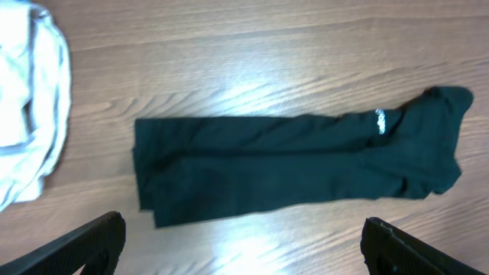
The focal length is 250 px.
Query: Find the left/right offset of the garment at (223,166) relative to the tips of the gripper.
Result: Best guess: 1.4 inches left.
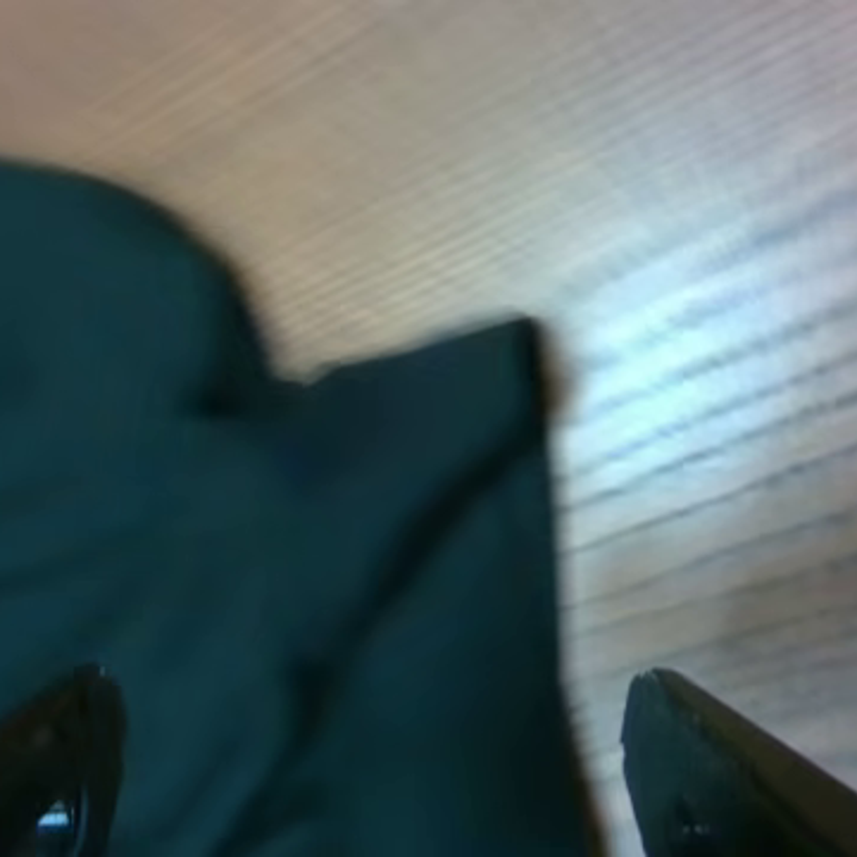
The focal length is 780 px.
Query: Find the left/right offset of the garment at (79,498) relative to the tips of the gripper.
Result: Best guess: 4.0 inches left.
